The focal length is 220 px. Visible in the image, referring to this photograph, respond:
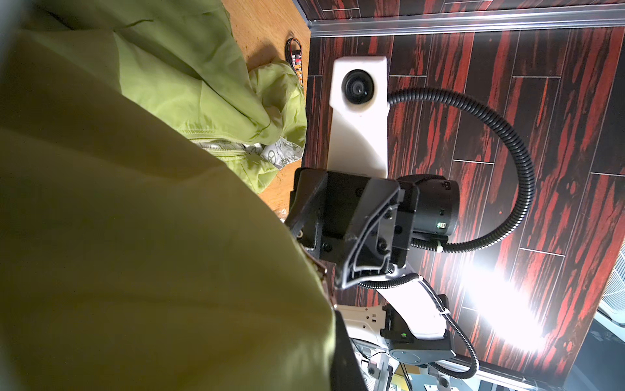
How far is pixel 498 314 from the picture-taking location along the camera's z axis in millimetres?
725

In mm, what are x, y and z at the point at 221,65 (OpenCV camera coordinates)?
(-123, -151, 265)

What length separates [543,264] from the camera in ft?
2.163

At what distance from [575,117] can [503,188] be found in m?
0.235

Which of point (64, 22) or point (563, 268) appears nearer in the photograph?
point (64, 22)

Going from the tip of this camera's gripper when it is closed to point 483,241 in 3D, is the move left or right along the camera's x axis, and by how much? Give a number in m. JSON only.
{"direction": "right", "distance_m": 0.142}

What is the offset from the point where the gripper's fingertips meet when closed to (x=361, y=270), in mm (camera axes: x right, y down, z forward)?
(26, -7, 50)

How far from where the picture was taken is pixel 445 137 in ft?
2.231

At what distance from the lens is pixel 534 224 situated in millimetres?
649

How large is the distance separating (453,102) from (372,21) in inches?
27.11

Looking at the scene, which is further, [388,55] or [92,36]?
[388,55]

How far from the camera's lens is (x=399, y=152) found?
0.721 m

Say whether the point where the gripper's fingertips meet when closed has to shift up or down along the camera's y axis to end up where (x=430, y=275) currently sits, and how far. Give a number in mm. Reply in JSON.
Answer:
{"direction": "down", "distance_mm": 194}

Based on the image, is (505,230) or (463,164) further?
(463,164)

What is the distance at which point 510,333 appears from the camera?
0.724 m

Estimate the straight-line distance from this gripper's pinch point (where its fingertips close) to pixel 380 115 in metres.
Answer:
0.126

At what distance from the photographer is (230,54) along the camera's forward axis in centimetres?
26.5

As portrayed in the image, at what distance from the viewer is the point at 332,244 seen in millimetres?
166

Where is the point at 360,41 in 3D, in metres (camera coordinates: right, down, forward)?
(0.123, -0.479, 0.709)

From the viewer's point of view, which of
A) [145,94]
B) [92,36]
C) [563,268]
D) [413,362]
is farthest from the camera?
[563,268]

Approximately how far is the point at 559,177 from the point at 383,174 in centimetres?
75.7

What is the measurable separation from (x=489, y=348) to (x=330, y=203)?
37.02 inches

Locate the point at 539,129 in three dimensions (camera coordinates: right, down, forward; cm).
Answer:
(60.7, -18.6, 61.4)

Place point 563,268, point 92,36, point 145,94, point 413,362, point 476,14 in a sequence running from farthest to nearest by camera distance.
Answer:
point 563,268 → point 476,14 → point 413,362 → point 145,94 → point 92,36

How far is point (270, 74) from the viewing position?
436 mm

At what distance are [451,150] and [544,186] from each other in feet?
0.873

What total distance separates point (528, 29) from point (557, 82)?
15.4cm
